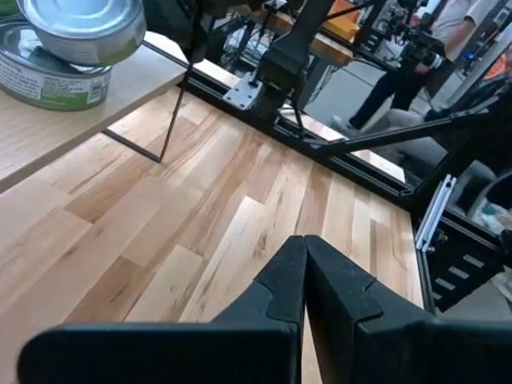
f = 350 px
gripper move toward the green-labelled tuna tin at (x=54, y=85):
left by 17.7 centimeters, up by 4.1 centimeters and forward by 17.6 centimeters
gripper move toward the silver tin at (x=91, y=26):
left by 14.4 centimeters, up by 8.2 centimeters and forward by 18.1 centimeters
